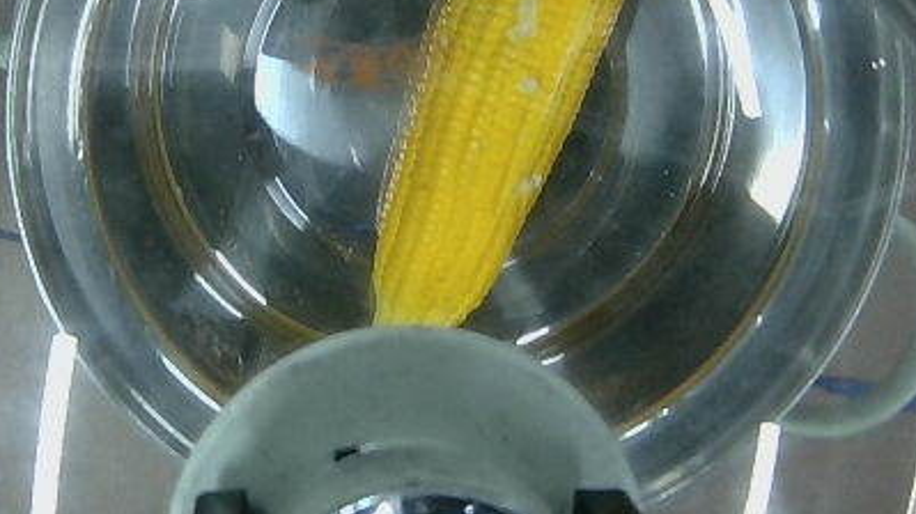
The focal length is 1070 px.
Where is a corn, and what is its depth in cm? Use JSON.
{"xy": [508, 51], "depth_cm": 31.0}
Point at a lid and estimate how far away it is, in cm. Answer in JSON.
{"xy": [790, 228], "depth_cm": 30.4}
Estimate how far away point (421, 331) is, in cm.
16.3
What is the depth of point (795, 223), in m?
0.30
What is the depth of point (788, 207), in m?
0.31
